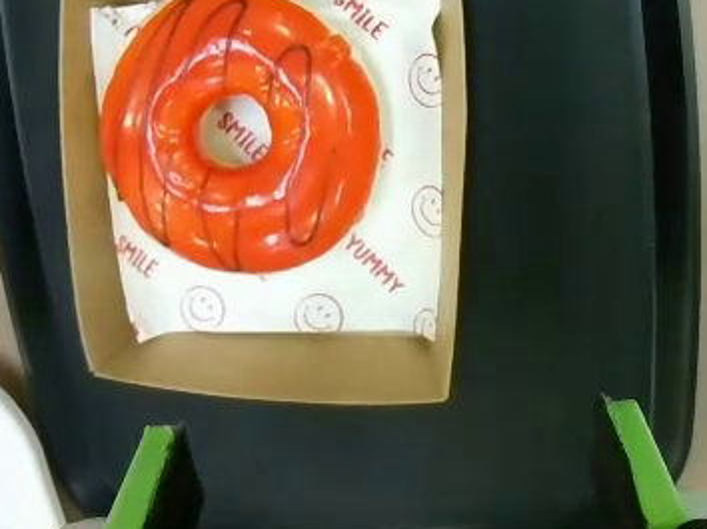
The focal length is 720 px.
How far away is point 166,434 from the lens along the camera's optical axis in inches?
5.05

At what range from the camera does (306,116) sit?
0.729 feet

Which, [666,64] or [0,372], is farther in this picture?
[0,372]

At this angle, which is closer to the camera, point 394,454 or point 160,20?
point 160,20

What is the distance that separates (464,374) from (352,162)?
0.316 ft

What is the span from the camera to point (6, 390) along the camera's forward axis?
1.012 feet

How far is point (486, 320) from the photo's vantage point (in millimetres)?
266

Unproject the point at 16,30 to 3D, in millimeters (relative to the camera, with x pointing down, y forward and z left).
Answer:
(-93, 259, 136)

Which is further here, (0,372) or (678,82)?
(0,372)

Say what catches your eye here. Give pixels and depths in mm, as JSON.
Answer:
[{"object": "red glazed donut", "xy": [238, 132], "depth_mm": 235}, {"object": "black tray", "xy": [554, 122], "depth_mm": 244}]

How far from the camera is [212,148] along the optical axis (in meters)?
0.24

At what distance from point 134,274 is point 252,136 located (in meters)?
0.07

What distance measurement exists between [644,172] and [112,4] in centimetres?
20.0

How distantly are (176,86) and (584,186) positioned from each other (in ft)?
0.47

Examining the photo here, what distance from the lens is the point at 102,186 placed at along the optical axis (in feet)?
0.84

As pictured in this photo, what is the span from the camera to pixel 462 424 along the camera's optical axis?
0.917ft

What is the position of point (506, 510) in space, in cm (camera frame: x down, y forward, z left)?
(10.3, 28.8, -6.4)

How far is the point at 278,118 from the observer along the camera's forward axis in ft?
0.73
